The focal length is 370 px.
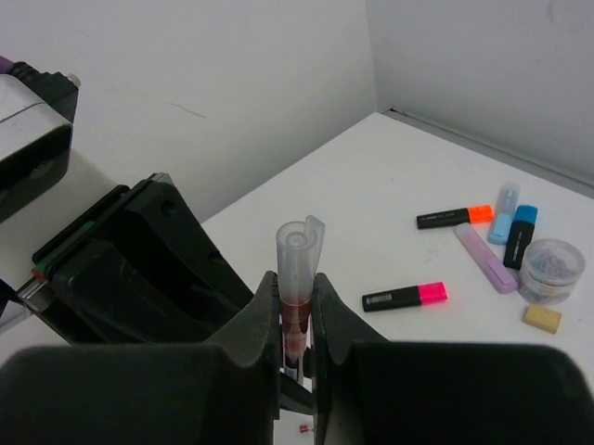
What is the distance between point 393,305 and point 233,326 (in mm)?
403

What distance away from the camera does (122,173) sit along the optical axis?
0.653 meters

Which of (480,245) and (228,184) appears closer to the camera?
(480,245)

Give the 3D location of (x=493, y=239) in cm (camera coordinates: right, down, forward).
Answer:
(26.1, 2.0, 49.4)

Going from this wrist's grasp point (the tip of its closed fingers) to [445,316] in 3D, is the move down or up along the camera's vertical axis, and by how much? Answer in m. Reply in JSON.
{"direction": "down", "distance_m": 0.089}

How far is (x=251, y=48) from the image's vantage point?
0.675m

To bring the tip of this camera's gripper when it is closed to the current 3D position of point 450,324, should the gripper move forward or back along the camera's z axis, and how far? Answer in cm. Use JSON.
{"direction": "forward", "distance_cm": 28.9}

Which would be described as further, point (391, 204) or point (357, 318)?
point (391, 204)

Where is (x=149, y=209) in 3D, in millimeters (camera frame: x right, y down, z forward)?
(-63, -7, 151)

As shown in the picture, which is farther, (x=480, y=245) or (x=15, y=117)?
(x=480, y=245)

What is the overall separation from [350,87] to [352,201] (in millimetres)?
358

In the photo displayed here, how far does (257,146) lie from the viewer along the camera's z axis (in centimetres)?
78.7

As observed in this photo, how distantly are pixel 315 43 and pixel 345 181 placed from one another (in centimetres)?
30.6

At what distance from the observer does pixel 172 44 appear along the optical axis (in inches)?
23.53

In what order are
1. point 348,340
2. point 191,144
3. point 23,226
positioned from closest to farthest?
point 348,340 < point 23,226 < point 191,144

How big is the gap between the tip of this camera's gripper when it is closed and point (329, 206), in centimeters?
49.2

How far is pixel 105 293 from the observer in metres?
0.134

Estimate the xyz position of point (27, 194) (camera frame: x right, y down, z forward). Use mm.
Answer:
(-97, -11, 127)

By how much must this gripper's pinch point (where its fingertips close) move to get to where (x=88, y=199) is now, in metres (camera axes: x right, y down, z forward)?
(-0.087, -0.034, 0.003)

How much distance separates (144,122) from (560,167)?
0.710 meters

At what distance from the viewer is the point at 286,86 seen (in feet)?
2.476

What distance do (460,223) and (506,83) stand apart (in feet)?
0.889

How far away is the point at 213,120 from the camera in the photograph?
702mm

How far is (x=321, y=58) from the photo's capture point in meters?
0.770

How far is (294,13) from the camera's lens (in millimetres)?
689

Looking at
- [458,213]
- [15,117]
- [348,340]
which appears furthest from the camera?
[458,213]
